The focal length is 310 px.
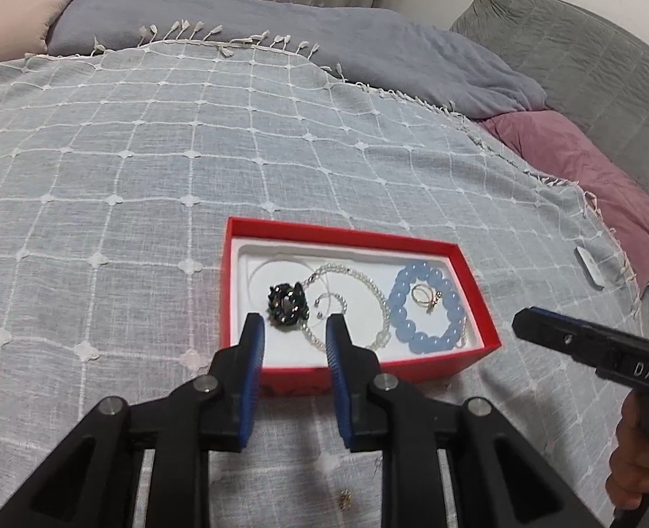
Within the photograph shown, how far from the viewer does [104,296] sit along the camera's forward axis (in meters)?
0.17

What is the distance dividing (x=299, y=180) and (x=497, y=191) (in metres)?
0.35

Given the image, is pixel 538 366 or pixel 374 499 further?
pixel 538 366

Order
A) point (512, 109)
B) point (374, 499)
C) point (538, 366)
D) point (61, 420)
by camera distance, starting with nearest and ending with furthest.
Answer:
point (61, 420)
point (374, 499)
point (538, 366)
point (512, 109)

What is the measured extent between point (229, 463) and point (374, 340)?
11.1cm

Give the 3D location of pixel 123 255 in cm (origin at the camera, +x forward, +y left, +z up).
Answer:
(19.4, 14.5, 0.4)

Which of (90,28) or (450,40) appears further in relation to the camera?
(450,40)

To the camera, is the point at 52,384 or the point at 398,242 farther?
the point at 398,242

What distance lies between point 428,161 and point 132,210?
380 millimetres

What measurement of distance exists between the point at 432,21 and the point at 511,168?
159.3cm

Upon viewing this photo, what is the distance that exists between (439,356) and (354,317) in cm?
5.7

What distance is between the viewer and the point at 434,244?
9.10 inches

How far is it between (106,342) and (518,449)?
20.7 cm

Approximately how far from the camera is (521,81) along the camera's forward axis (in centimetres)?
76.4

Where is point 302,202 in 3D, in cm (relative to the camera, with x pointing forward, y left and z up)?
(29.0, 2.0, 5.8)

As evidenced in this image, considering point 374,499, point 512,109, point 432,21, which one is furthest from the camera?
point 432,21

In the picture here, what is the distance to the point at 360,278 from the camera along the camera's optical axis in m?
0.21

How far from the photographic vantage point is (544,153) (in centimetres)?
63.7

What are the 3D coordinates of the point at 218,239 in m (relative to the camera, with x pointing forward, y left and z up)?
(0.233, 0.082, 0.019)

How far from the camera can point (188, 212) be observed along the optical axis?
9.41 inches

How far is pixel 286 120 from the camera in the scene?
1.279ft

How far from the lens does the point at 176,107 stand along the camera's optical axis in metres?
0.34

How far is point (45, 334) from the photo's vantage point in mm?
138
